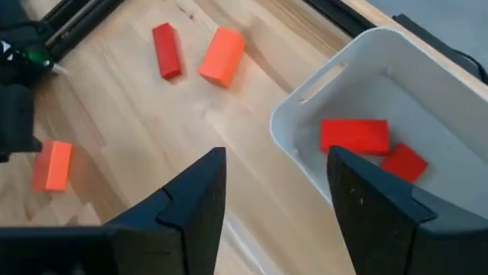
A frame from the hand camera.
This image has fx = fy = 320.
Q: Give your best guess for how wide the orange block located at (225, 52) is.
1: 0.040 meters 2: 0.083 meters 3: 0.173 meters
A: 1
Q: wondering how long the orange block located at (225, 52) is
1: 0.016 meters 2: 0.066 meters 3: 0.032 meters 4: 0.136 meters
A: 2
Q: Which sits closer to the camera, the orange-red block located at (359, 134) or the orange block located at (225, 52), in this frame?
1: the orange block 2: the orange-red block
A: 2
Q: How far back from the lens is the red block located at (404, 163)?
1: 0.291 meters 2: 0.615 meters 3: 0.138 meters 4: 1.299 meters
A: 1
